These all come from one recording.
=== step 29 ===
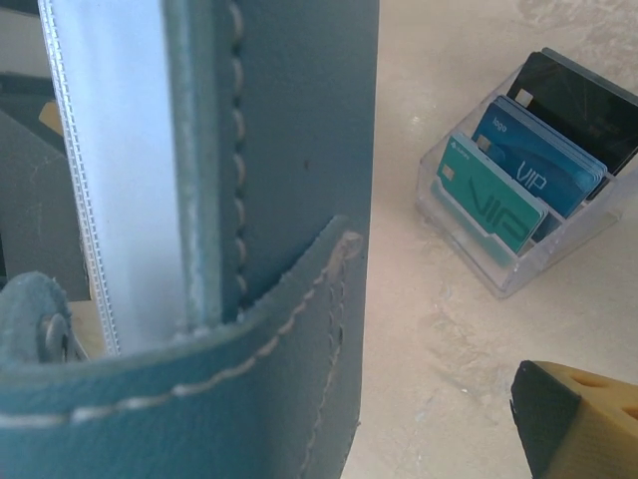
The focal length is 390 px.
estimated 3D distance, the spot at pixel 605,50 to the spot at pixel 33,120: 385 millimetres.
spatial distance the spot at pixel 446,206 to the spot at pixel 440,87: 132 millimetres.
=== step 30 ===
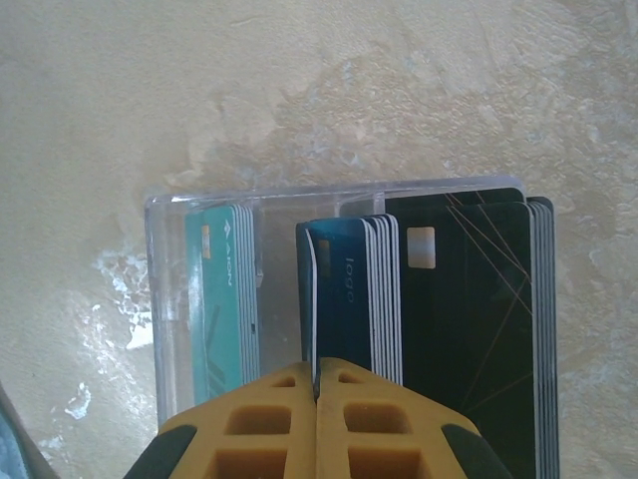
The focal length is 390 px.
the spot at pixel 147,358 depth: 161 millimetres.
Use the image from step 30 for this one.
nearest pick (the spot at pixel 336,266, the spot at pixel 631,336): The spot at pixel 336,266.
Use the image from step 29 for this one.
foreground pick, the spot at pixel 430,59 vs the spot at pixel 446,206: The spot at pixel 446,206.
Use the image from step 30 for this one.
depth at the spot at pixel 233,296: 107 millimetres.
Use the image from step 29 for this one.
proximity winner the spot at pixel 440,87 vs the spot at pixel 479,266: The spot at pixel 479,266.
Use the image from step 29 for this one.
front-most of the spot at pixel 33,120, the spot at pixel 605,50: The spot at pixel 33,120.
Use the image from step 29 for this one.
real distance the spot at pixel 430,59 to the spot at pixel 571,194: 218 millimetres.
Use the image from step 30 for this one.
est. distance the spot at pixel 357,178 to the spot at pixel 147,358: 113 millimetres.
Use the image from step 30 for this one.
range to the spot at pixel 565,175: 157 millimetres.
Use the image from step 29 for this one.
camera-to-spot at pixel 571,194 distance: 230 millimetres.
